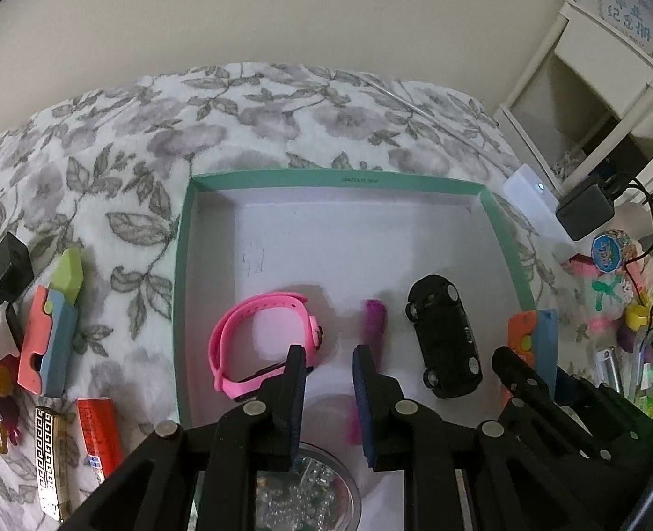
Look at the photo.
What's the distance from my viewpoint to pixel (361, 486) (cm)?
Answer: 12.6 centimeters or so.
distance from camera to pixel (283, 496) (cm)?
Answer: Maybe 9.7 centimeters.
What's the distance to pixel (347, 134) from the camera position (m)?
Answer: Its depth is about 0.250 meters.
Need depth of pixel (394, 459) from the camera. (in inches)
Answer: I'd say 2.6 inches.
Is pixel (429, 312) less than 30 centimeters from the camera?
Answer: yes
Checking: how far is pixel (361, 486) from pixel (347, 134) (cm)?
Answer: approx 27.5 centimeters
